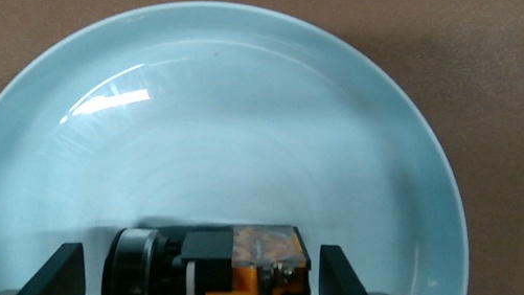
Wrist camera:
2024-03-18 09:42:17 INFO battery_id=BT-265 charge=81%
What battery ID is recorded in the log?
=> BT-265
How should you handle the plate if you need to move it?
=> Grip it gently by the rim and keep it level so nothing slides off.
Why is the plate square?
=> It isn't square; it's round.
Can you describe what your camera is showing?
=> I see a shiny pale blue plate on a brown surface, with a black and orange part with a clear section between my dark gripper fingers.
